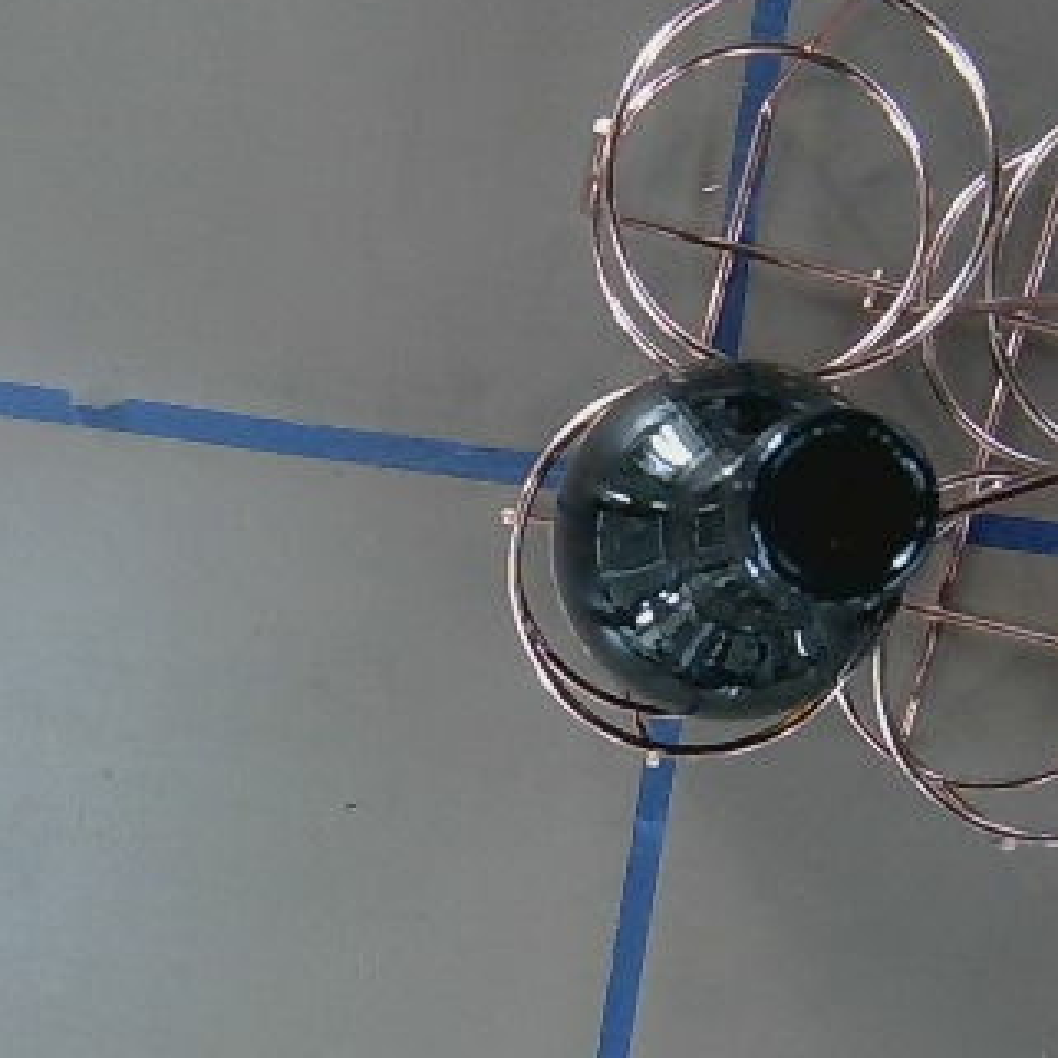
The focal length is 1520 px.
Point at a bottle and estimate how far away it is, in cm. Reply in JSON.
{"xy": [746, 515], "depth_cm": 20.5}
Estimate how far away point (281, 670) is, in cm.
46.5
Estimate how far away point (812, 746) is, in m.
0.467
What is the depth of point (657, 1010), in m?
0.481
